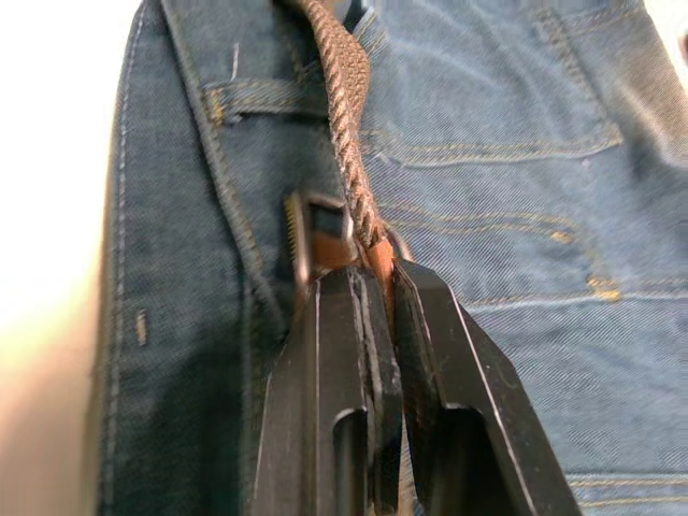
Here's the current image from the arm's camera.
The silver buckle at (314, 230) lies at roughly 5in from the camera.
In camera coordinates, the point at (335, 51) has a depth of 5in.
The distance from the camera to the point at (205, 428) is 4in.
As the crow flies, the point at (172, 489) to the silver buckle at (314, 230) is 3in.
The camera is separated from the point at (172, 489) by 4in.
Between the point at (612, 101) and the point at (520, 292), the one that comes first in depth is the point at (520, 292).
